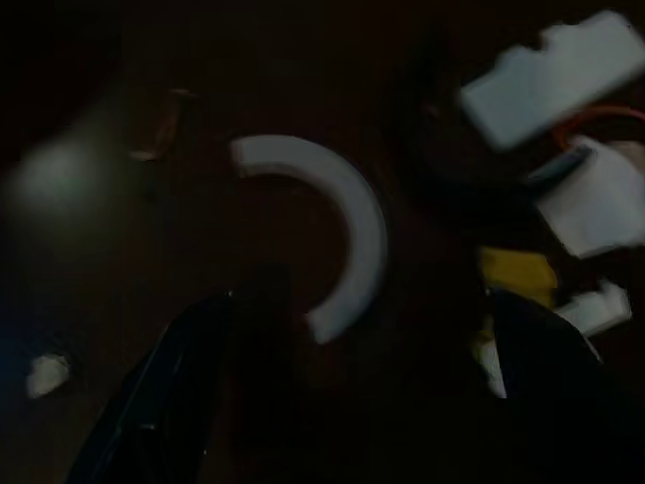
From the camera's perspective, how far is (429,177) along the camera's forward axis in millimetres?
122

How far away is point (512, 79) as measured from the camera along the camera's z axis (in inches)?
5.14

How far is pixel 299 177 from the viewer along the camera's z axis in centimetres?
12.4

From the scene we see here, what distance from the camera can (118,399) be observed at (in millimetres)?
70

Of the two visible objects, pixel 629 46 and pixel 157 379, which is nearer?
pixel 157 379

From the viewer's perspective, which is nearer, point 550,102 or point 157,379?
point 157,379

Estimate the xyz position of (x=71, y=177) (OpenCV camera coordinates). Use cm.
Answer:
(-7.3, -1.9, 12.5)

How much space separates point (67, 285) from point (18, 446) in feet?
0.133

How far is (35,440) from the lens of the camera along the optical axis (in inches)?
4.23

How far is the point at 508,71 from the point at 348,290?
0.084 metres

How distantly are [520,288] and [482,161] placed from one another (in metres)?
0.041

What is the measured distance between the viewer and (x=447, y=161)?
125 millimetres

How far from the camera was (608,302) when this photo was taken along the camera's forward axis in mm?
118

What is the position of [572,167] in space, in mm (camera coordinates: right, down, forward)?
(68, -20, 116)

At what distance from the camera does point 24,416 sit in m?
0.108

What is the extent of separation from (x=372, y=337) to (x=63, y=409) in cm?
8.1

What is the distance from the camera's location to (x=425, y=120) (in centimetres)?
12.8

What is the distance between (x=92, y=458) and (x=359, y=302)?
0.232 ft

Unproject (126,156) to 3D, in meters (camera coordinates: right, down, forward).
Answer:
(-0.058, -0.025, 0.127)

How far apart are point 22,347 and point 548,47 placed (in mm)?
176

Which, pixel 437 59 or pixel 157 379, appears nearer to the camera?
pixel 157 379
